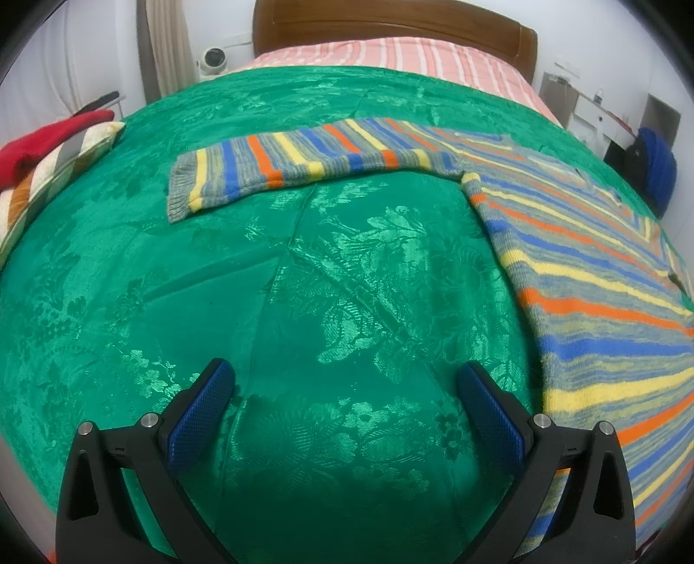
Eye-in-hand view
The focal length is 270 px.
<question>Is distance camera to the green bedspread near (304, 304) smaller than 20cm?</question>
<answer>Yes.</answer>
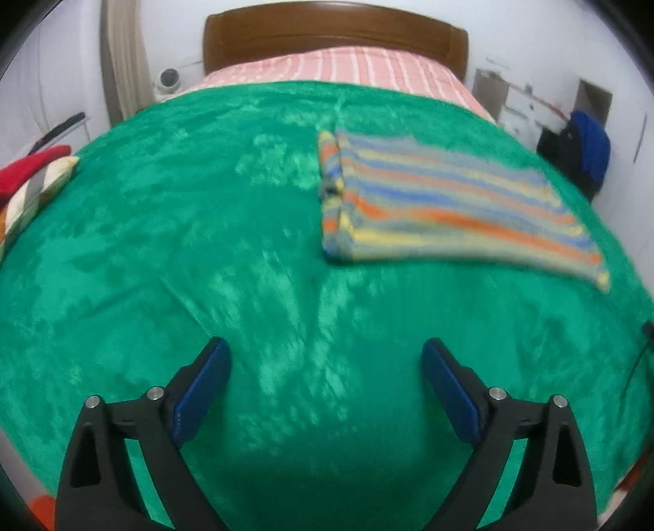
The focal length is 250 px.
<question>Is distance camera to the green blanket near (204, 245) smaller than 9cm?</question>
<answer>No.</answer>
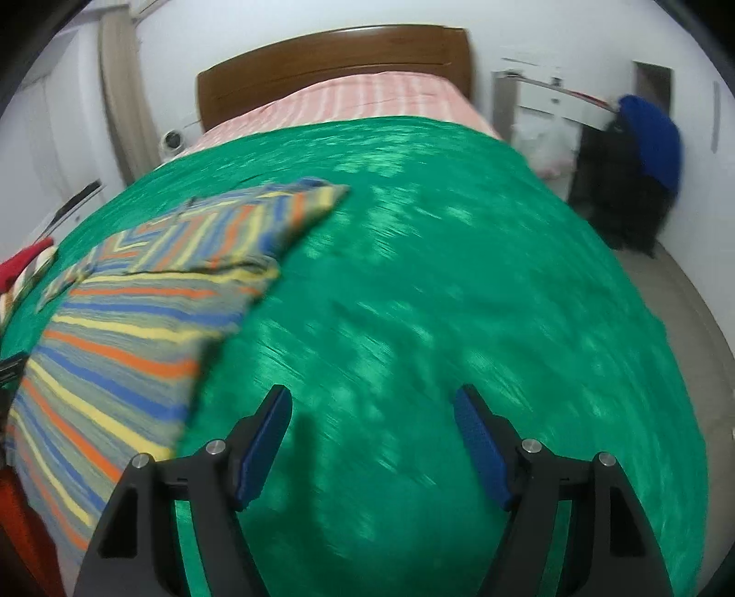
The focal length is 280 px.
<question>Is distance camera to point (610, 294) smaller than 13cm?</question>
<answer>No.</answer>
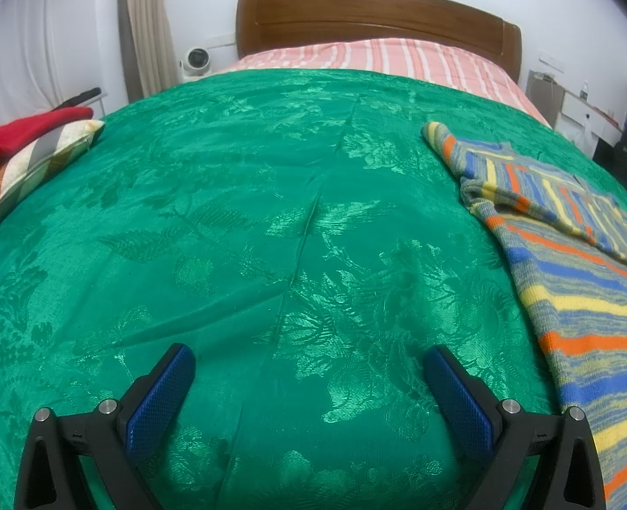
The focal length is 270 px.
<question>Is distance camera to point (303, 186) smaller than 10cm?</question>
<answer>No.</answer>
